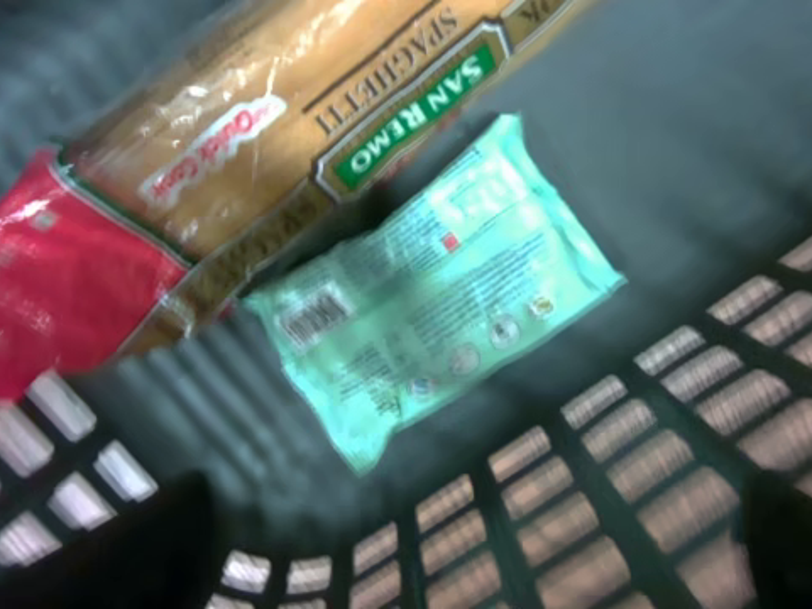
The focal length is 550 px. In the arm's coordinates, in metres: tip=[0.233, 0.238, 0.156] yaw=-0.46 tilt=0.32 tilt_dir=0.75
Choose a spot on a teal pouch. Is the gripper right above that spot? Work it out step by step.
Teal pouch: pixel (437, 296)
Going straight down, the gripper lands at: (432, 342)
Error right in the picture ≈ 0.001 m
Error up in the picture ≈ 0.018 m
Picture right, in the arm's axes = (cos(yaw), sin(yaw)) = (cos(-0.46), sin(-0.46)) = (0.896, -0.444)
Picture up, in the arm's axes = (-sin(yaw), cos(yaw)) = (0.444, 0.896)
Move = error right × picture right + error up × picture up = 0.001 × (0.896, -0.444) + 0.018 × (0.444, 0.896) = (0.009, 0.016) m
Target = tip + move = (0.233, 0.238) + (0.009, 0.016) = (0.242, 0.254) m
Distance to move = √(0.009² + 0.016²) = 0.018 m
Lined up (within 0.02 m)? 0.018 < 0.02, so yes
